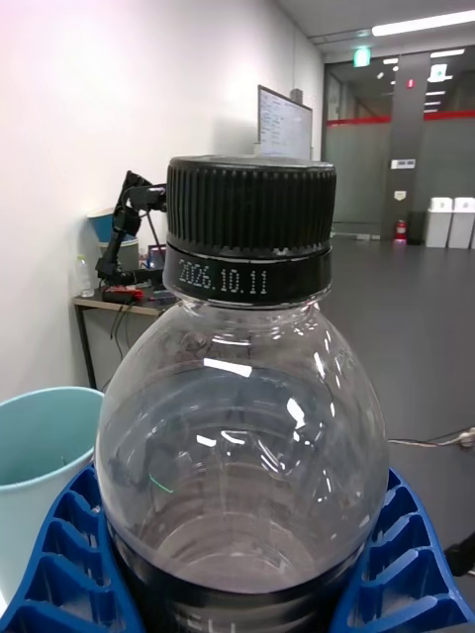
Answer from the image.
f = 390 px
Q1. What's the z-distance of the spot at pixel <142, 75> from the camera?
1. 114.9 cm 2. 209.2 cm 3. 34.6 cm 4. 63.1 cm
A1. 2

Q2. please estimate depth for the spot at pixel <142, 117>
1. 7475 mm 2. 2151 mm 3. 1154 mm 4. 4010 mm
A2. 2

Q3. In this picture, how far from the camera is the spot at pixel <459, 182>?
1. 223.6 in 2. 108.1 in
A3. 1

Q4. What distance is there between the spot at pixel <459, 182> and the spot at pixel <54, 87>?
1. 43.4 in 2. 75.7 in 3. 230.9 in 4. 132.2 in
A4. 3

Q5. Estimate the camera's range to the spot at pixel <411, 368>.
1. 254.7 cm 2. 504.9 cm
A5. 1

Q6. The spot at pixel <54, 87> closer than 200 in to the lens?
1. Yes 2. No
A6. 1

